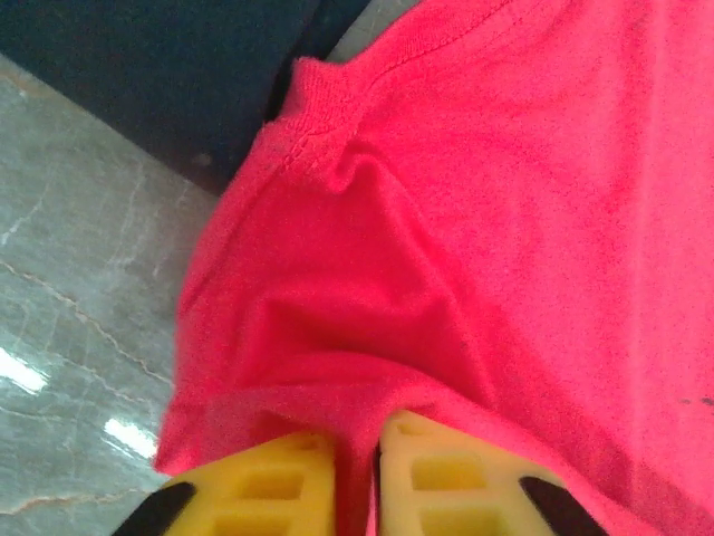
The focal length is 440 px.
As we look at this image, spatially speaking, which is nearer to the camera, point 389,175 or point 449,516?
point 449,516

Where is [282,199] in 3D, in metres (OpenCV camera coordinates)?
(-0.020, -0.021, 0.130)

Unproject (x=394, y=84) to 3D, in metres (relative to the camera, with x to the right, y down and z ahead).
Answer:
(0.013, -0.057, 0.136)

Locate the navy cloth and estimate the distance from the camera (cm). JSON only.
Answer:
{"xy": [167, 67], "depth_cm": 10.1}

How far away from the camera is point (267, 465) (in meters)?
0.07

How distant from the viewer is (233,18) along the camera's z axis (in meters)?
0.10

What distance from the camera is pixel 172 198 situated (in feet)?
0.43

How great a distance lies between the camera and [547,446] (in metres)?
0.19

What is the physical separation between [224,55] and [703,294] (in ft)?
0.77

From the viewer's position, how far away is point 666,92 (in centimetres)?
17.7

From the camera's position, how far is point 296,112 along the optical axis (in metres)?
0.12

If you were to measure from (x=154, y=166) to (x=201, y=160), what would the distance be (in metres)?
0.03

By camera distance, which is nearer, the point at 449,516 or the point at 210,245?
the point at 449,516

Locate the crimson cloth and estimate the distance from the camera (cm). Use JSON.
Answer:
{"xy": [502, 223], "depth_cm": 16.3}

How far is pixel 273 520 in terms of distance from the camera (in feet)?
0.19

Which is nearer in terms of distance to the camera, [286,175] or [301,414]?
[301,414]

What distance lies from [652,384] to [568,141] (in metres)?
0.13

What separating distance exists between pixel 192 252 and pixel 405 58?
0.09 meters

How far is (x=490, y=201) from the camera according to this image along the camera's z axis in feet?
0.53
